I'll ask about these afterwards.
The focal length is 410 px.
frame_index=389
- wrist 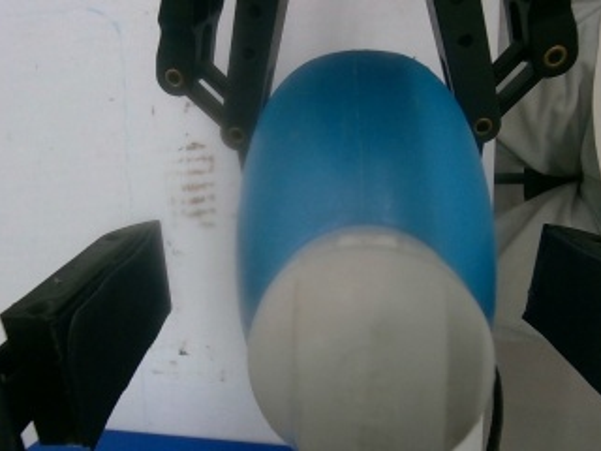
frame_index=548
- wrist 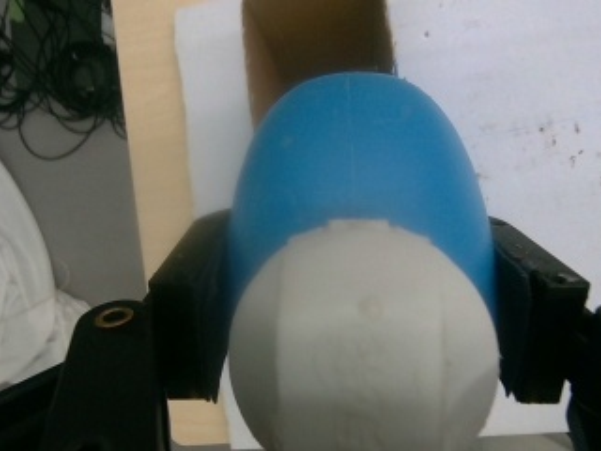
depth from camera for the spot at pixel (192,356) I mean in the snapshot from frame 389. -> 0.361 m.
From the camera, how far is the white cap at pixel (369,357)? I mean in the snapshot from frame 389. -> 0.052 m.
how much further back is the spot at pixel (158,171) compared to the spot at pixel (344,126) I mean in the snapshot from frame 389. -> 0.283 m.
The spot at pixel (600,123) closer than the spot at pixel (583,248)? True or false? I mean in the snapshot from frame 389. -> False.
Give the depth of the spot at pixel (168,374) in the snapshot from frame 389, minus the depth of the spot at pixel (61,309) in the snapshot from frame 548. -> -0.861 m.
